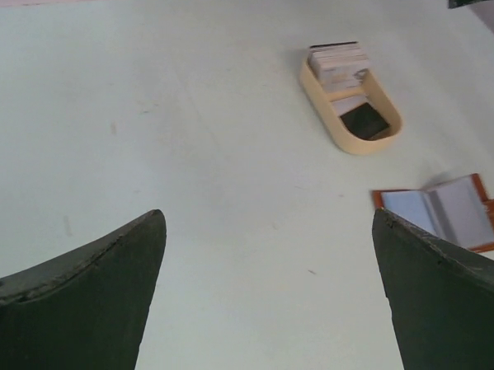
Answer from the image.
From where the picture was taken, the holder at (444, 213) is about 0.477 m away.
With respect to the gripper tips, the lateral displacement of the holder at (444, 213) is 0.235 m right.
